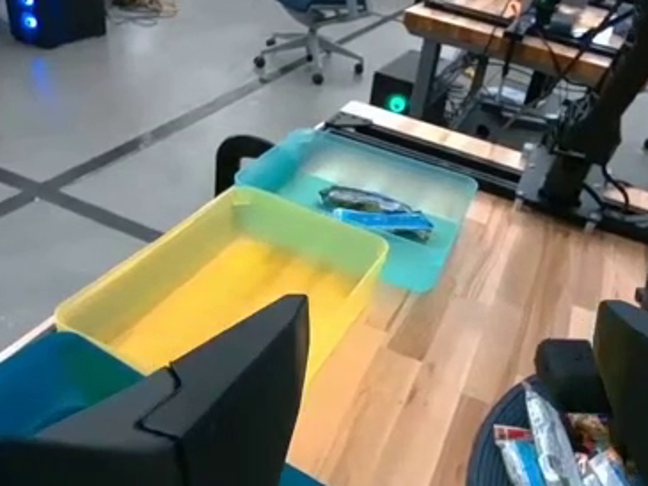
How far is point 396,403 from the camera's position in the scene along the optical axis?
19.86 inches

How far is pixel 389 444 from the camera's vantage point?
470mm

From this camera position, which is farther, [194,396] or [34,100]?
[34,100]

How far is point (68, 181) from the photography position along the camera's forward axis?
233.1 centimetres

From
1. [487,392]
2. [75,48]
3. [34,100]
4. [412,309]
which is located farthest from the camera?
[75,48]

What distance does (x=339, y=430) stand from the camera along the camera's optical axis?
0.48 m

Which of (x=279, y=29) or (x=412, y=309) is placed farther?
(x=279, y=29)

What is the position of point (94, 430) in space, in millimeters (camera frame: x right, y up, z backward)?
(-23, -19, -64)

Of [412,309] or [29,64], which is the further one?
[29,64]

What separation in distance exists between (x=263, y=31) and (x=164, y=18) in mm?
666

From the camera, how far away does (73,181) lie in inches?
91.90

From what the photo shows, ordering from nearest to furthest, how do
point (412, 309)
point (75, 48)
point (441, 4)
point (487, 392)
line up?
point (487, 392)
point (412, 309)
point (441, 4)
point (75, 48)

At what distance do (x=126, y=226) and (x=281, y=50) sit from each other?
1.96 meters

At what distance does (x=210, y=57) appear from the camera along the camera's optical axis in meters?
3.60

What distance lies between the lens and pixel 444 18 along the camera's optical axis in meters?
1.74

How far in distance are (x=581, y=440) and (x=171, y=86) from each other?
3.06m

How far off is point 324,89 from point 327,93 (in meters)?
0.07

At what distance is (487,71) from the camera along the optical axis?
8.135 feet

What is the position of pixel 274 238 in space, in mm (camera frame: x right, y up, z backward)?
(-53, 5, -659)

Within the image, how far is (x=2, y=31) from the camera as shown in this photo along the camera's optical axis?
3.50 metres

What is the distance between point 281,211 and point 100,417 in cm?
57.2

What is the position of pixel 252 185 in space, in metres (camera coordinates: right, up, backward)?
(-0.082, 0.069, -0.706)

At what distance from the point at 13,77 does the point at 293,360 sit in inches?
134.18
